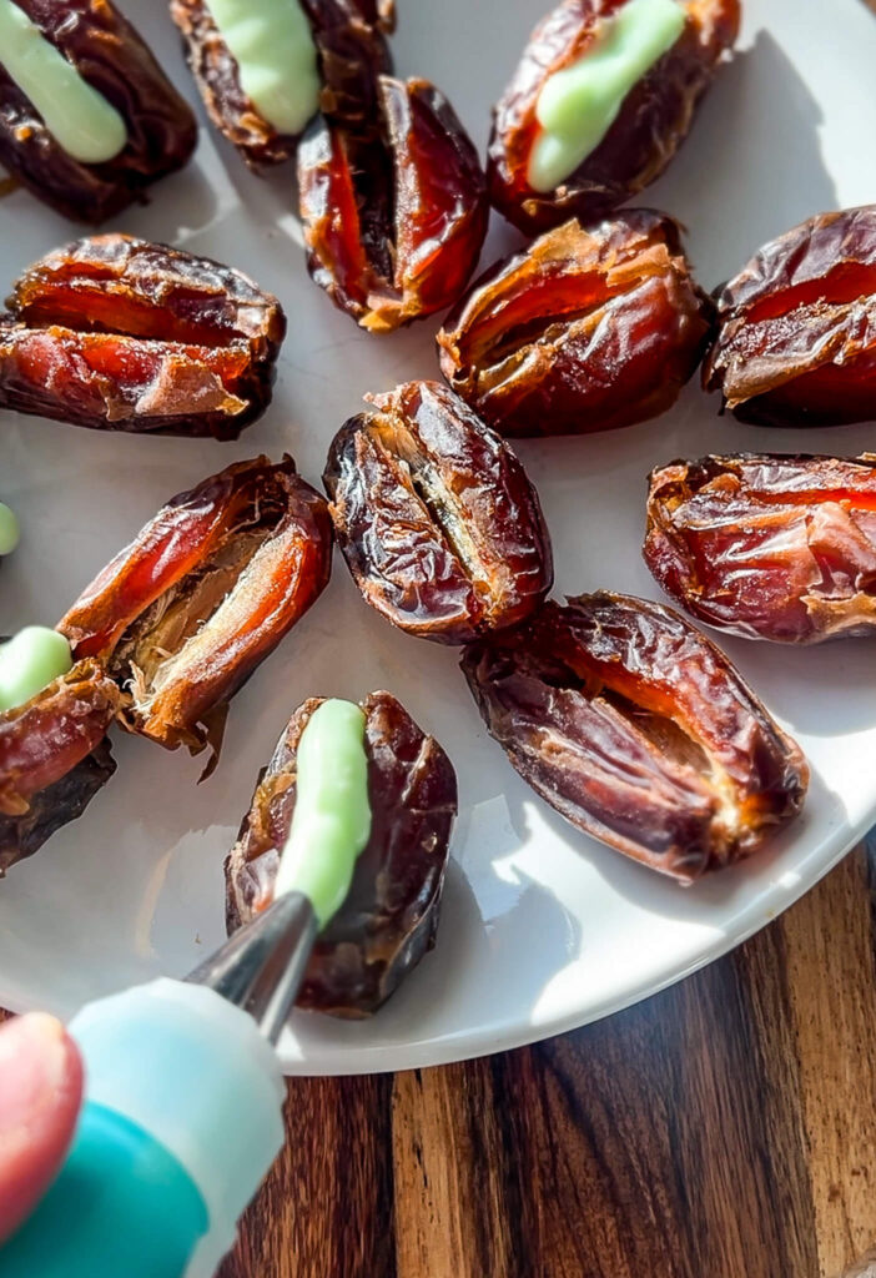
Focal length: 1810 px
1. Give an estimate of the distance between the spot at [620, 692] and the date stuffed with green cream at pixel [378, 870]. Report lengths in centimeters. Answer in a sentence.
Measured point to point, the spot at [620, 692] and the date stuffed with green cream at pixel [378, 870] are 4.1 centimeters apart.
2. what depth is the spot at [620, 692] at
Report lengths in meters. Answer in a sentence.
In this image, the depth of the spot at [620, 692] is roughly 0.235 meters.
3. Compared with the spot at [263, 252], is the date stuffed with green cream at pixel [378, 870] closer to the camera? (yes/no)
yes
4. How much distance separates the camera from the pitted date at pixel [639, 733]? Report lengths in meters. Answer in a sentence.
The depth of the pitted date at pixel [639, 733] is 0.230 meters.
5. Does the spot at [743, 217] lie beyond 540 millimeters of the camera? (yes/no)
no
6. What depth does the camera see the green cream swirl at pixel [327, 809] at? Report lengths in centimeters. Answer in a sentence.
The green cream swirl at pixel [327, 809] sits 21.5 centimeters from the camera.
